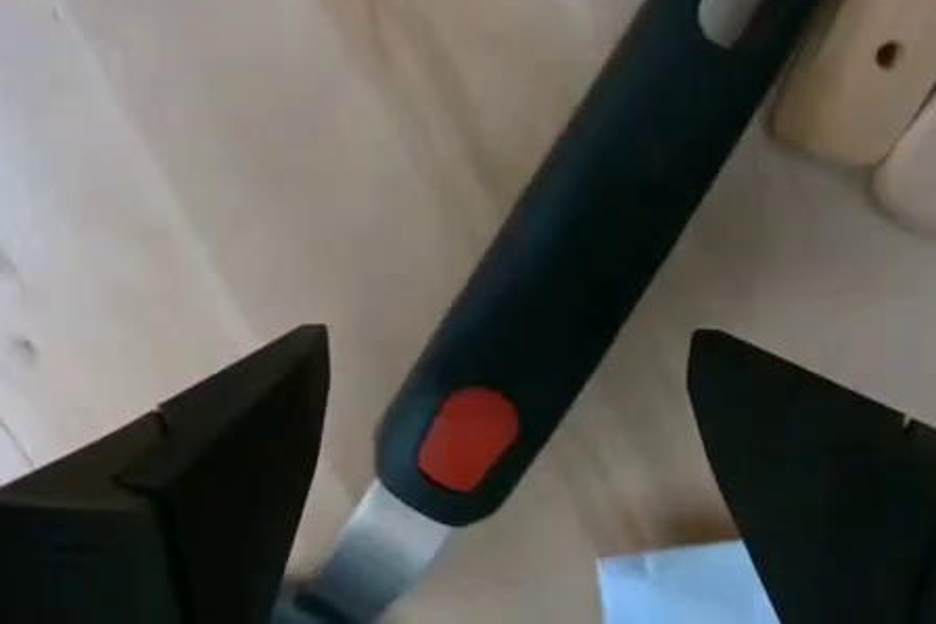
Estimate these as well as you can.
The vertical component of the black handle's offset from the gripper axis, in the wrist image, is three centimetres up.
Relative to the gripper, the black handle is on the right.
